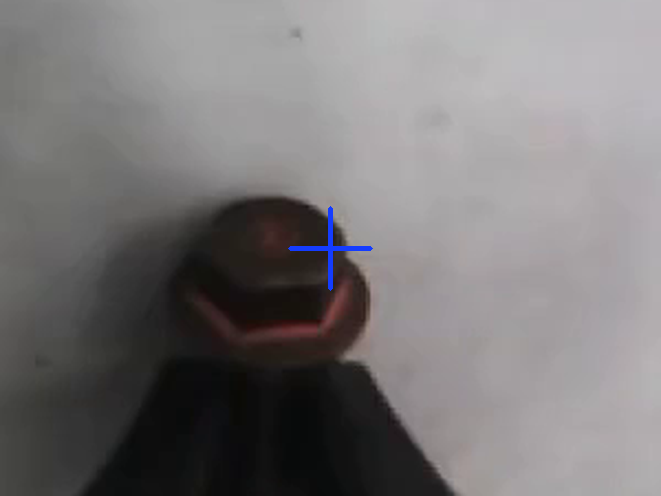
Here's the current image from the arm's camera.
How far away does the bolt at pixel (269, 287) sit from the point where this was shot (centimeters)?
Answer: 10.1
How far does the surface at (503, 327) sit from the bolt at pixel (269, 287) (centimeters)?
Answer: 5.6
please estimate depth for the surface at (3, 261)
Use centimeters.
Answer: 10.2
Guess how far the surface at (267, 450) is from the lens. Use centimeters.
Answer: 11.2
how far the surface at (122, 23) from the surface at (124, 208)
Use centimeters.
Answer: 1.9
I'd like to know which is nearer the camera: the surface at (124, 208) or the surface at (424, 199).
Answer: surface at (124, 208)
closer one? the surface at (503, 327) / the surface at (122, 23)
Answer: surface at (122, 23)
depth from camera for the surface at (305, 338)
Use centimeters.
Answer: 10.4
